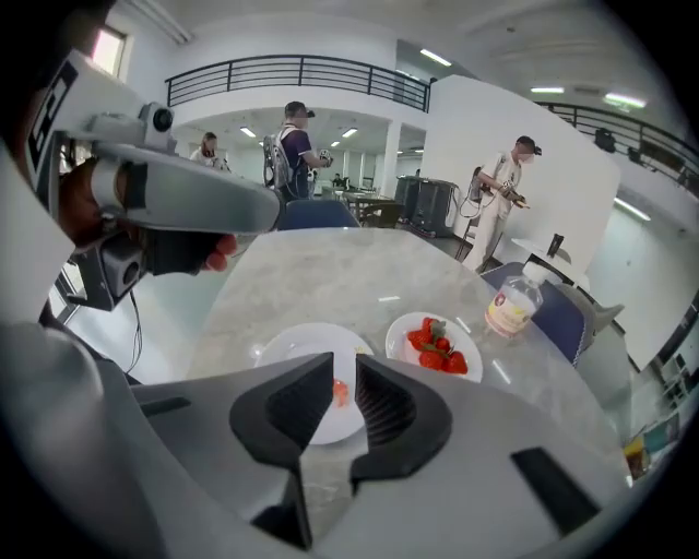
Q: What's the length of the vector from the spot at pixel (x=388, y=204) to the plate @ (x=286, y=353)?
1: 190 centimeters
2: 53 centimeters
3: 100 centimeters
A: 1
Q: what is distance of the spot at pixel (x=388, y=204) to the camera
1: 103 centimeters
2: 177 centimeters
A: 2
Q: Which one is more in the foreground, the spot at pixel (x=390, y=310) or the plate @ (x=286, y=353)?
1: the plate @ (x=286, y=353)
2: the spot at pixel (x=390, y=310)
A: 1
Q: how much further back is the spot at pixel (x=422, y=284) compared to the spot at pixel (x=264, y=323)
1: 24 centimeters
2: 4 centimeters
3: 7 centimeters
4: 13 centimeters
A: 4
Q: What's the range from the camera to the spot at pixel (x=328, y=259)?
1: 78 centimeters
2: 44 centimeters
A: 2
Q: For this image, determine the depth of the spot at pixel (x=455, y=159).
1: 252 centimeters
2: 106 centimeters
3: 164 centimeters
A: 1
